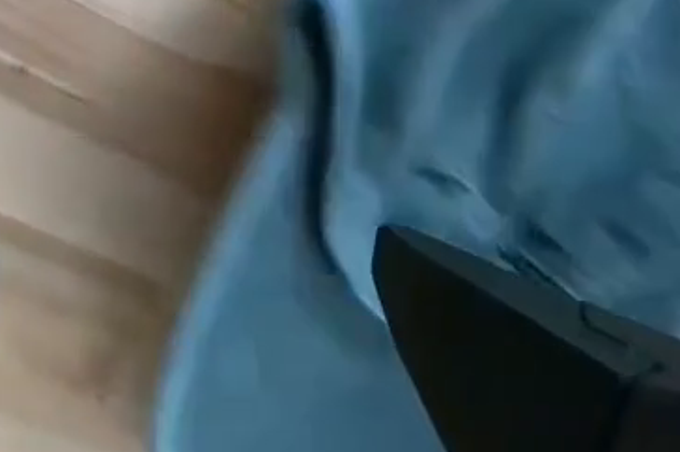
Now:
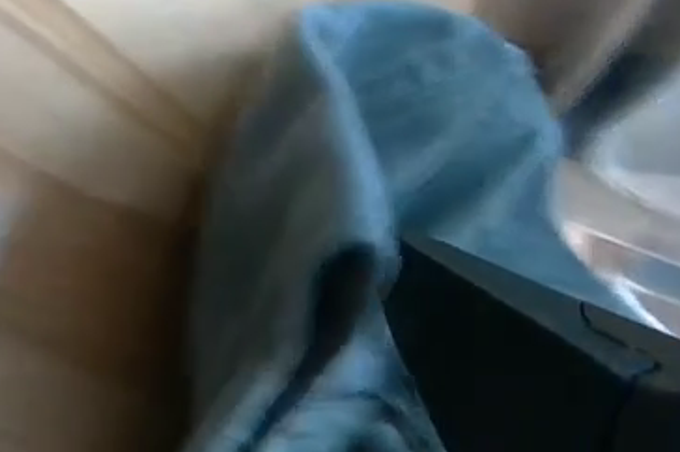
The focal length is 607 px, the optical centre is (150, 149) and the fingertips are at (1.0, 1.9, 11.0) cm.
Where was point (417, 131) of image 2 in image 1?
out of view
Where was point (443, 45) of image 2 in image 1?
out of view
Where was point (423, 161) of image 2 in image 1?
[483, 5]
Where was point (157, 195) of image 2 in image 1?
[239, 53]
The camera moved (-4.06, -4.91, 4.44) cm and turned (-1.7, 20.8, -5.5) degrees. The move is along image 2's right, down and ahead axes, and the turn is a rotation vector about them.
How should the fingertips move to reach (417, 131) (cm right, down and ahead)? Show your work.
Match in image 1: out of view, so can't triangulate
Estimated depth ≈ 16.6 cm
Right of the camera = (x − centre x) × depth ÷ focal length = (417 − 150) × 16.6 ÷ 607 = 7.3 cm
Down from the camera = (y − centre y) × depth ÷ focal length = (131 − 149) × 16.6 ÷ 607 = -0.5 cm
From the fingertips = (right, down, depth) − fingertips = (7.3, -0.5, 16.6) − (1.0, 1.9, 11.0) = (6.3, -2.4, 5.6) cm
Is that point where the fingertips would close? no
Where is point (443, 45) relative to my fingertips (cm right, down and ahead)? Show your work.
Match in image 1: out of view, so can't triangulate
Estimated depth ≈ 16.4 cm
Right of the camera = (x − centre x) × depth ÷ focal length = (443 − 150) × 16.4 ÷ 607 = 7.9 cm
Down from the camera = (y − centre y) × depth ÷ focal length = (45 − 149) × 16.4 ÷ 607 = -2.8 cm
From the fingertips = (right, down, depth) − fingertips = (7.9, -2.8, 16.4) − (1.0, 1.9, 11.0) = (6.9, -4.7, 5.4) cm
Is that point where the fingertips would close? no
